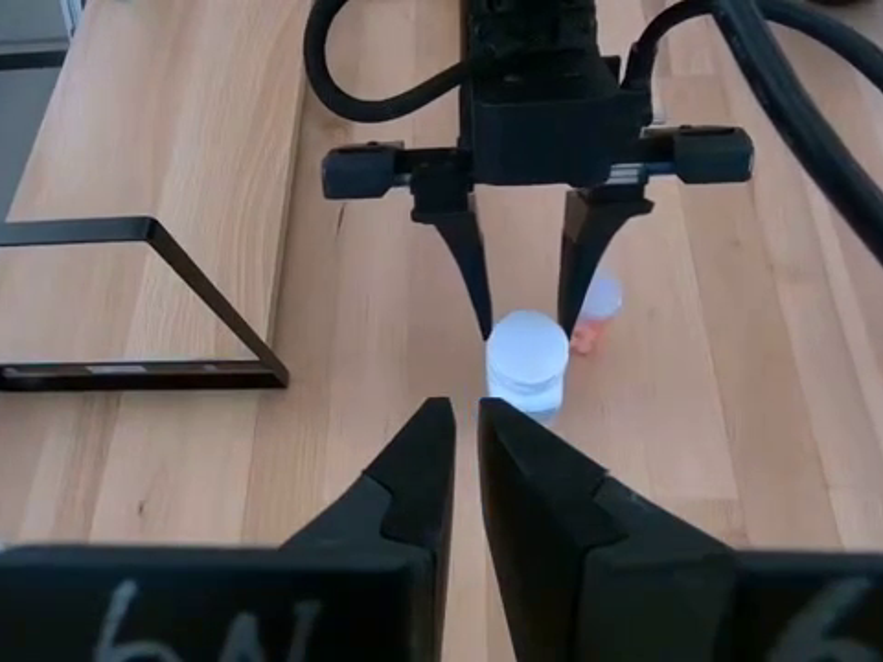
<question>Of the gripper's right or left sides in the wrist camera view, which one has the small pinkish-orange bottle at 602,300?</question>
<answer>right</answer>
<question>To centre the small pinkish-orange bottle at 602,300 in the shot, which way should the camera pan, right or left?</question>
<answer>right</answer>
